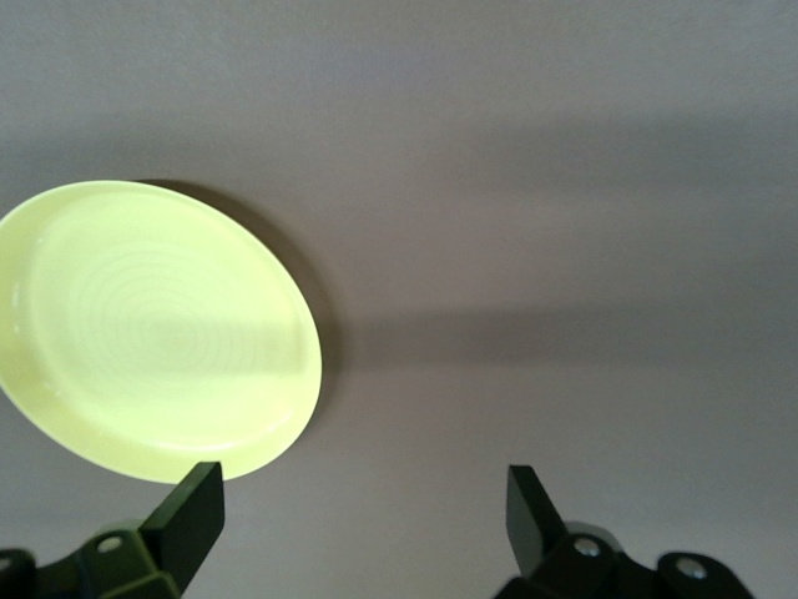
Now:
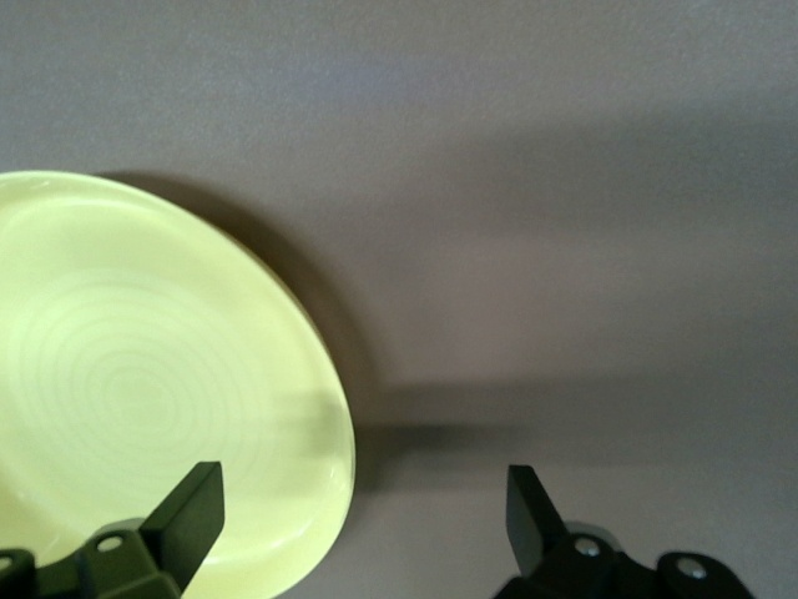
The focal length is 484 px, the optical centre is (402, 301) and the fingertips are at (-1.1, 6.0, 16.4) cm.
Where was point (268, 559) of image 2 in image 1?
[259, 441]
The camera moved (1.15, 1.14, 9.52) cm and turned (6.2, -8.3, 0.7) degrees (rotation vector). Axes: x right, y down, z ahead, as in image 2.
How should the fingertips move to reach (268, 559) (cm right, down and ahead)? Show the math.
Same point in image 1: (259, 441)
Lens distortion: small
Corrected for the turn = (259, 441) rotated by (-6.2, 8.3, -0.7) degrees = (331, 496)
Disparity in x = 331 - 268 = 63 px
Pixels from centre = 331 - 402 = -71 px
Depth = (focal length * move right - pixels from centre * move ahead) / disparity = (484 * 1.15 - (-71) * 9.52) / 63 = (556.6 - (-675.92)) / 63 = 1232.52 / 63 = 19.6 cm
Right of the camera = (x - centre x) * depth / focal length = (268 - 402) * 19.6 / 484 = -5.4 cm
Down from the camera = (y - centre y) * depth / focal length = (559 - 301) * 19.6 / 484 = 10.4 cm
Offset = (right, down, depth) - fingertips = (-5.4, 10.4, 19.6) - (-1.1, 6.0, 16.4) = (-4.3, 4.4, 3.2) cm
Between the fingers? no
